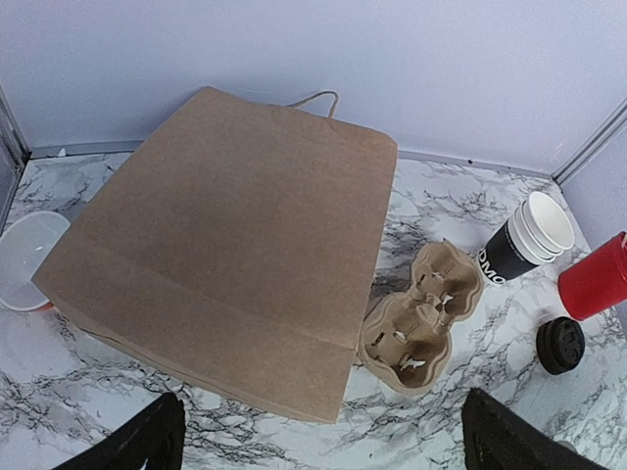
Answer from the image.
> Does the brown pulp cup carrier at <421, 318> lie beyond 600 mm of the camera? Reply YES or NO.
NO
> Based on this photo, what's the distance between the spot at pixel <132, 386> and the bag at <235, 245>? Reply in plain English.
Straight-line distance, the spot at pixel <132, 386> to the bag at <235, 245>: 189 mm.
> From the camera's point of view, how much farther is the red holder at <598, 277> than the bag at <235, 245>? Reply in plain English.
The red holder at <598, 277> is more remote from the camera than the bag at <235, 245> by 155 mm.
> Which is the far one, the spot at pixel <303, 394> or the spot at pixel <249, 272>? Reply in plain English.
When the spot at pixel <303, 394> and the spot at pixel <249, 272> are compared by camera distance, the farther is the spot at pixel <249, 272>.
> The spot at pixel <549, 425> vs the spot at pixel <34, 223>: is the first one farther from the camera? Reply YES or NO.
YES
